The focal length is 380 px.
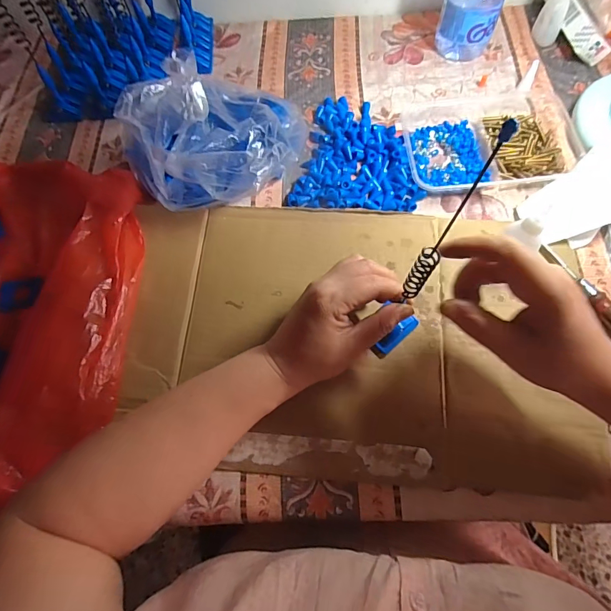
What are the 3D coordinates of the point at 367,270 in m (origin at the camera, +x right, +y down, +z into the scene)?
(0.048, -0.027, 0.295)

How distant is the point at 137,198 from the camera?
1.316 feet

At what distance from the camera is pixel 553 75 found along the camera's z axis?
464 mm

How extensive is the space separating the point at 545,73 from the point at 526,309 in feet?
1.274

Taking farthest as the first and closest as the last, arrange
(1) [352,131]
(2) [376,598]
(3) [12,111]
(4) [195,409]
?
(3) [12,111]
(1) [352,131]
(4) [195,409]
(2) [376,598]

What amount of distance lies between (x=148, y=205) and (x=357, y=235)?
8.61 inches

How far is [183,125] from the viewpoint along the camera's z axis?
1.067ft

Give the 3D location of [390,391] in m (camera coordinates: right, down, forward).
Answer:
(0.073, 0.074, 0.329)

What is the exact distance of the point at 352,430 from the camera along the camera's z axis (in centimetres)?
32.0

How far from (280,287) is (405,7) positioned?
44.6cm

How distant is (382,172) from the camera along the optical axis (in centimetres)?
40.8

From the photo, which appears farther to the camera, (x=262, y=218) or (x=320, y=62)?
(x=320, y=62)

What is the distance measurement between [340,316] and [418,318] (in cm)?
10.3

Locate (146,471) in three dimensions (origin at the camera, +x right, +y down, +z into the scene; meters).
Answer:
(-0.105, 0.110, 0.254)

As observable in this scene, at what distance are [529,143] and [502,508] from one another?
353 mm

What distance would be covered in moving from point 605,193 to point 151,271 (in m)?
0.439

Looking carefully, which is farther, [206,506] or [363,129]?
[363,129]

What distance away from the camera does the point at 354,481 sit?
0.308 metres

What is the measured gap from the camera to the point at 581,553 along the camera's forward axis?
919mm

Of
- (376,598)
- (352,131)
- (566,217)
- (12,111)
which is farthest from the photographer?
(12,111)

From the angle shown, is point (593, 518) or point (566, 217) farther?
point (566, 217)

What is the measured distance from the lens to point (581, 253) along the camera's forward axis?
366mm

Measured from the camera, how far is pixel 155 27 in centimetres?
50.9
